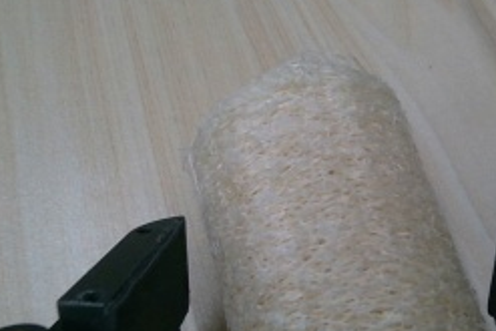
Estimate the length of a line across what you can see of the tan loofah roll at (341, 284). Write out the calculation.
True size ~ 4.4 cm
Endpoints: (229, 329), (451, 241)
Size in pixels = sqrt((451 - 229)**2 + (329 - 241)**2) = 239 px
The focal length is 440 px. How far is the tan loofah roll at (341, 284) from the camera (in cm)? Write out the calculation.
Depth = focal length * true size / size in pixels = 440 * 4.4 / 239 = 8.1 cm
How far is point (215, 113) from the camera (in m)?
0.09
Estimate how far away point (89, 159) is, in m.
0.13
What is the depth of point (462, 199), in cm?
12.6
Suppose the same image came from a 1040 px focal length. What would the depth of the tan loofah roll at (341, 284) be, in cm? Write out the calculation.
Depth = focal length * true size / size in pixels = 1040 * 4.4 / 239 = 19.1 cm
